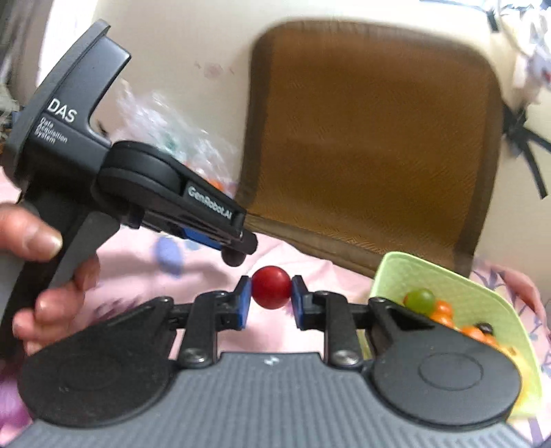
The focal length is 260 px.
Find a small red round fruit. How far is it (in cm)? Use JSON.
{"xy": [271, 287], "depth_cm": 13.3}
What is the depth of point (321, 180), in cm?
35.6
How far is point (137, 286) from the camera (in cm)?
18.8
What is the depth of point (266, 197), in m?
0.400
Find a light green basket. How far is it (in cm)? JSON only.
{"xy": [482, 303], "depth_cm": 19.4}
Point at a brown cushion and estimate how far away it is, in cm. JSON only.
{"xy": [372, 145], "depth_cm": 31.1}
